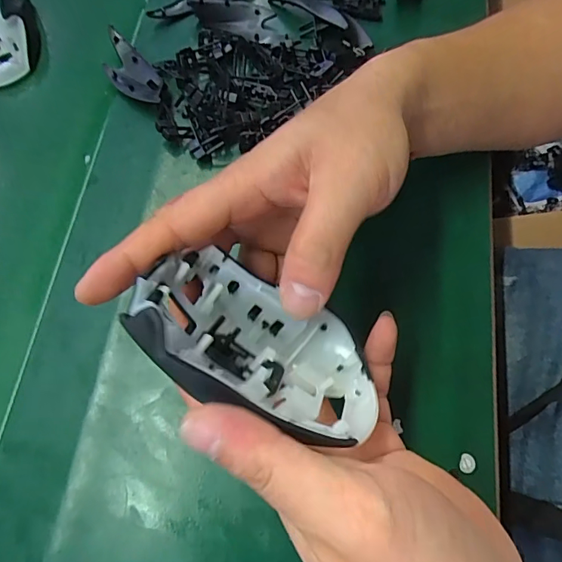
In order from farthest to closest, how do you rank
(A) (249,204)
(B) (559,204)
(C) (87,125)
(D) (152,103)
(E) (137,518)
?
(B) (559,204), (C) (87,125), (D) (152,103), (E) (137,518), (A) (249,204)

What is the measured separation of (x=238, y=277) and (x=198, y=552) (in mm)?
164

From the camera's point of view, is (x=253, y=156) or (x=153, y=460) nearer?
(x=253, y=156)

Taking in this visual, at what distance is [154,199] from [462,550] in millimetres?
282

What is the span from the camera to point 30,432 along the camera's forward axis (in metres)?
0.279

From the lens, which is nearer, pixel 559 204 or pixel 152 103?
pixel 152 103

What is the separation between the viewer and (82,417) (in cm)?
28.2

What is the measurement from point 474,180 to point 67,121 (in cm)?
34.3

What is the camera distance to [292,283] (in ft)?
0.680

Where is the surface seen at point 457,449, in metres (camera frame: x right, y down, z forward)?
(0.106, 0.101, 0.274)

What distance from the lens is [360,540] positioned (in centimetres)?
14.1

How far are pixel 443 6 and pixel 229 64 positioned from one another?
0.720ft

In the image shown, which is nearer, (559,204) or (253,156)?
(253,156)

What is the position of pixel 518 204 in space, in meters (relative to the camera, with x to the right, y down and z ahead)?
(0.411, -0.133, 0.791)

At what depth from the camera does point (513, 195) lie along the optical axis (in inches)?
31.14

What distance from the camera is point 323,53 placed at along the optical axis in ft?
1.164

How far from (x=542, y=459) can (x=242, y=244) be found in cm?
27.7

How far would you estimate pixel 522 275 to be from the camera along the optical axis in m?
0.415

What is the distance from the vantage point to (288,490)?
0.151 m

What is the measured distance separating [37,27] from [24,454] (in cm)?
36.1

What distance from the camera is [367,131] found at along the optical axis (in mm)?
207

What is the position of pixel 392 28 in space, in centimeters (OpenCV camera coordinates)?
(9.8, -22.0, 39.8)

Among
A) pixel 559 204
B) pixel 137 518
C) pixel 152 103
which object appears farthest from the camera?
pixel 559 204
